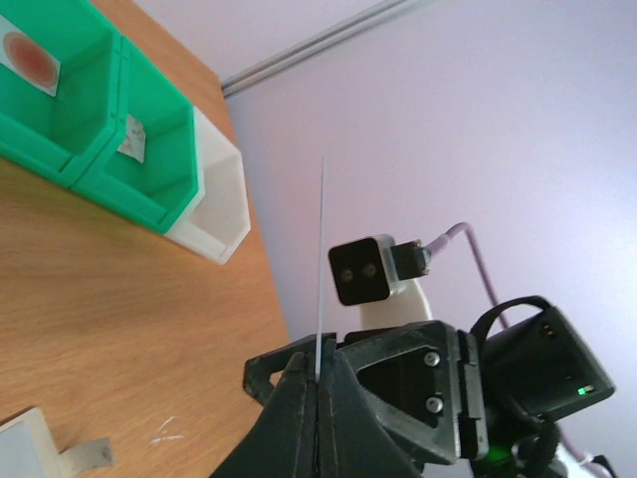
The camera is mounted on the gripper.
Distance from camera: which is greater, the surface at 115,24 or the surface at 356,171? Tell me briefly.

Farther: the surface at 356,171

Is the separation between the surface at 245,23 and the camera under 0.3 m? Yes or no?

no

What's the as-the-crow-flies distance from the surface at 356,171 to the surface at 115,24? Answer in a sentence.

That's roughly 0.471 m.

